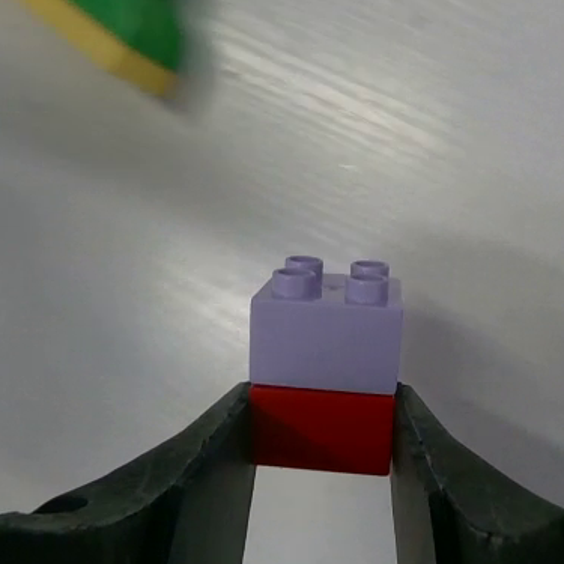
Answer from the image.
Is the lilac brick located at (330, 339) too wide for a 0.069 m grip?
(A) No
(B) Yes
A
To reach the lilac brick located at (330, 339) in this image, which way should the red lego located at (337, 432) go vertically?
(A) down
(B) up
B
